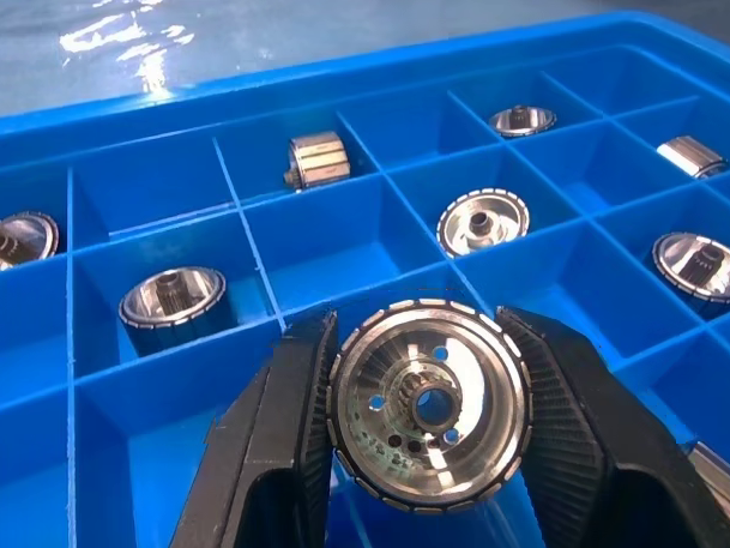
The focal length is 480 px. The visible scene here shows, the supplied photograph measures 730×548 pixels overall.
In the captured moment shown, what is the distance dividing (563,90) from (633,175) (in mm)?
48

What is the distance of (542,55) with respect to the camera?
0.20m

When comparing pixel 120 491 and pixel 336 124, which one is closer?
pixel 120 491

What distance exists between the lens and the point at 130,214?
0.595 feet

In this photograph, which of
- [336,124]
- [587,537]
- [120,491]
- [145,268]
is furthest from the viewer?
[336,124]

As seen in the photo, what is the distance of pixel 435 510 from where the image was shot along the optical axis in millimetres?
78

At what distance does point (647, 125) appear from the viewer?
0.642ft

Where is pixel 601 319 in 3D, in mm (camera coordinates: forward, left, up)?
(163, -81, -16)

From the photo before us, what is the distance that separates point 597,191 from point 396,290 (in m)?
0.12

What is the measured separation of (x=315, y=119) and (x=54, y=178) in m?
0.10

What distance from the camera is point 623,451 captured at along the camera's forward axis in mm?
61

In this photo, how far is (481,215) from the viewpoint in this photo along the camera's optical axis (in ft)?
0.56

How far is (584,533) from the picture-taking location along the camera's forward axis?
6.5cm

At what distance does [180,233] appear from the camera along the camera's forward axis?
0.493 feet

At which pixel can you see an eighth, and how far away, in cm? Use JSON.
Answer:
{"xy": [429, 403], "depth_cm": 8.3}

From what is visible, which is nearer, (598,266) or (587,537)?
(587,537)

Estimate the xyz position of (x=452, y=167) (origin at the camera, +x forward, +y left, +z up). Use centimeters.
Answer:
(17.8, -3.3, 4.0)
